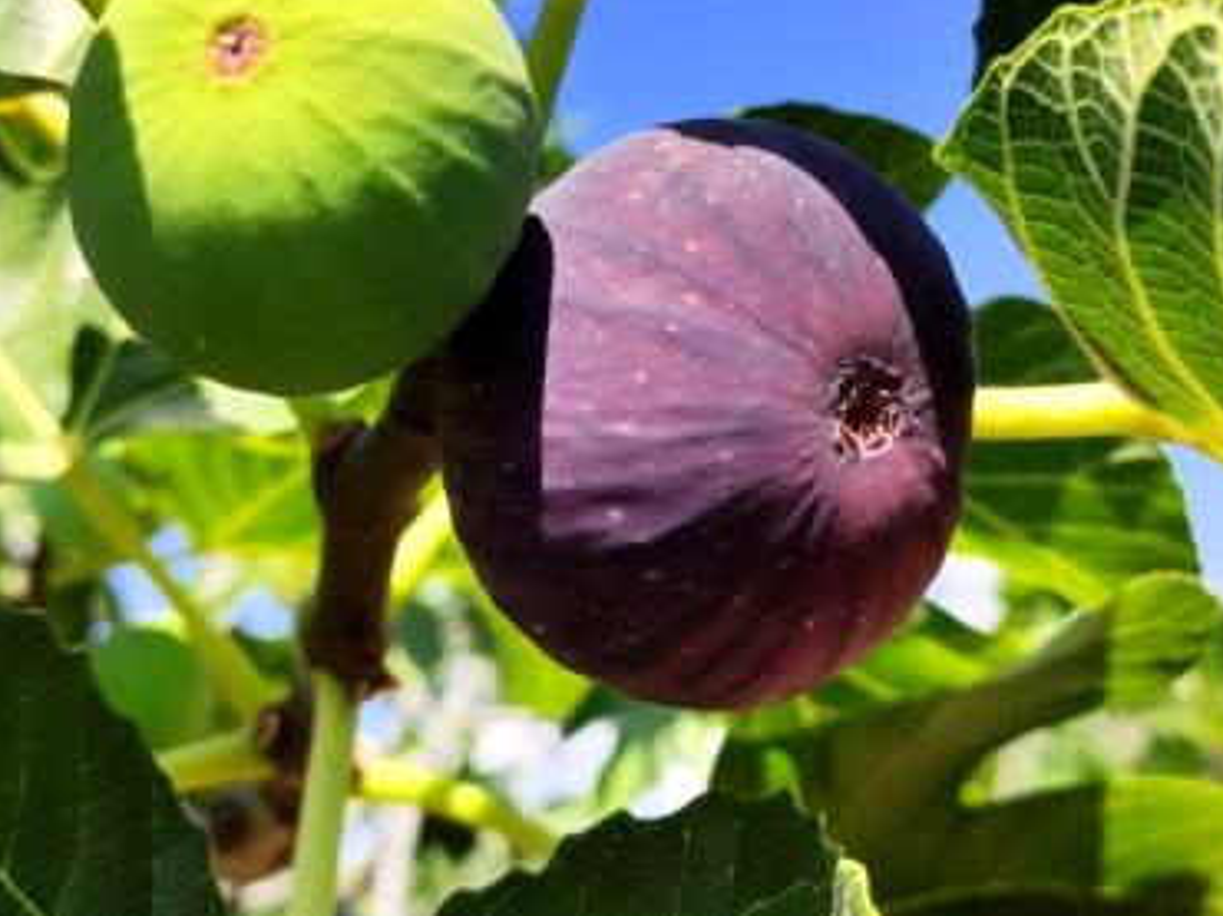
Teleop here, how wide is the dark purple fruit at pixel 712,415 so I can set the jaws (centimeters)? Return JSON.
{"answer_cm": 5.2}

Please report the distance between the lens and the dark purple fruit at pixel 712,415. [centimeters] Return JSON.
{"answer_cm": 28.6}

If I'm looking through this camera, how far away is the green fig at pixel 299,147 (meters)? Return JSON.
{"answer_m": 0.276}

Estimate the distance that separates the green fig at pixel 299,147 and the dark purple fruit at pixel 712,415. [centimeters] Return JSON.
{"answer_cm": 4.2}

